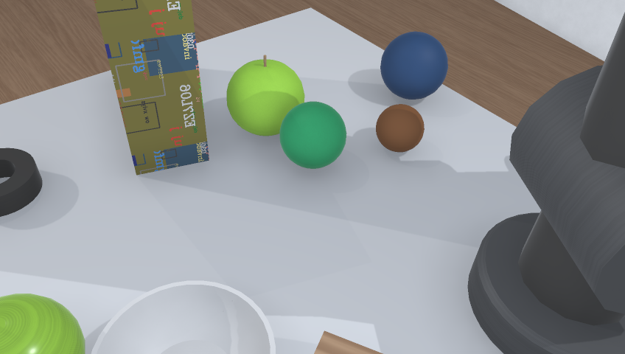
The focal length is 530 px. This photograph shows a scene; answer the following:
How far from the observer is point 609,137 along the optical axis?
246mm

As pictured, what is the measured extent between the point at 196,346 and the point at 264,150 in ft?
0.649

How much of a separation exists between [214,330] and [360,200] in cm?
16.3

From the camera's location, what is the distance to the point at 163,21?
14.33 inches

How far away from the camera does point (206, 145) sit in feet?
1.467

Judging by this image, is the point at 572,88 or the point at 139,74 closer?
the point at 572,88

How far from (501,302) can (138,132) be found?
0.954 feet

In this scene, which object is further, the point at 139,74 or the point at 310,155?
the point at 310,155

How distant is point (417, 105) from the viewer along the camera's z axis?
0.538m

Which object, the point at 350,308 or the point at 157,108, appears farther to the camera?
the point at 157,108

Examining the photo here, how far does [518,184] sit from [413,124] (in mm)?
105

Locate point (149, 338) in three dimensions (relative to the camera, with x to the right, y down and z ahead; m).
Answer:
(-0.099, 0.098, 0.320)

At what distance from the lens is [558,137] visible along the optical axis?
0.917 ft

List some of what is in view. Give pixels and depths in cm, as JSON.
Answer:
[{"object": "ball", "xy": [312, 135], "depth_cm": 41.8}]

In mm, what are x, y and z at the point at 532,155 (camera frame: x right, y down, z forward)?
(124, -12, 296)

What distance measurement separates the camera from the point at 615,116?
0.240 m

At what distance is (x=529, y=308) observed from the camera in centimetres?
31.9

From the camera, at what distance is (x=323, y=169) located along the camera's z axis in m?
0.457
